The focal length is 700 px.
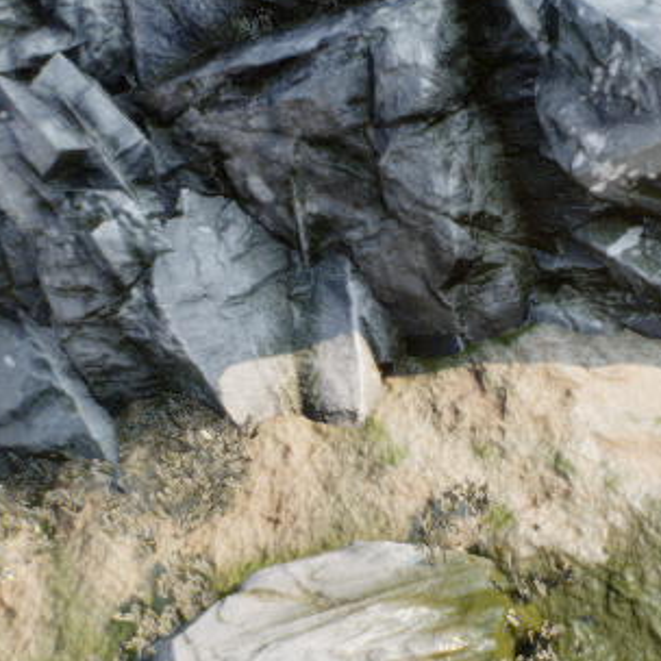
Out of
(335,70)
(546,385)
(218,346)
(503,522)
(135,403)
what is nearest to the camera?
(503,522)

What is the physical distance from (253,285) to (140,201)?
1.93 meters

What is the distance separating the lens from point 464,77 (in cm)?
865

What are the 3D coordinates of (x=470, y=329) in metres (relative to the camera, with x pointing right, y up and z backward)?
(2.05, 0.02, -9.76)

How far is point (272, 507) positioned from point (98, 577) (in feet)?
7.63

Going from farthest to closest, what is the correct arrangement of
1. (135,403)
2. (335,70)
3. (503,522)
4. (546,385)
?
(135,403), (546,385), (335,70), (503,522)

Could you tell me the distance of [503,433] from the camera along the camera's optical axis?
29.0 ft

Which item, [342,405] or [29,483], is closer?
[342,405]

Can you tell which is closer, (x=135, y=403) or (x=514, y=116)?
(x=514, y=116)

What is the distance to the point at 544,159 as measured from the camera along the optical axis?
29.8 feet

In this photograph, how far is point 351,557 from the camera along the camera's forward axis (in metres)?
8.18

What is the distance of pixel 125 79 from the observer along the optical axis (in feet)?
33.4

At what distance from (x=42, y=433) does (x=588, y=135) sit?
28.5 feet

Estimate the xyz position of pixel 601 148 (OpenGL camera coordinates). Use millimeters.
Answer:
(3459, 2312, -8397)

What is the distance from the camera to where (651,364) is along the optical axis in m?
9.23

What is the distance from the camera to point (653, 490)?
25.7 feet

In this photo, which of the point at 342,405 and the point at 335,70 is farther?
the point at 342,405

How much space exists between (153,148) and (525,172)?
17.1 feet

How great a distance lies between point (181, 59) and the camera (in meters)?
9.88

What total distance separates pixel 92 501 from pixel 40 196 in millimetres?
4177

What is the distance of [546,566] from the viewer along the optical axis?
7553 mm

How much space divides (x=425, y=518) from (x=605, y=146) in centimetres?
511

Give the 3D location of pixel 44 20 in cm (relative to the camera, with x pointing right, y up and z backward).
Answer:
(-368, 410, -978)
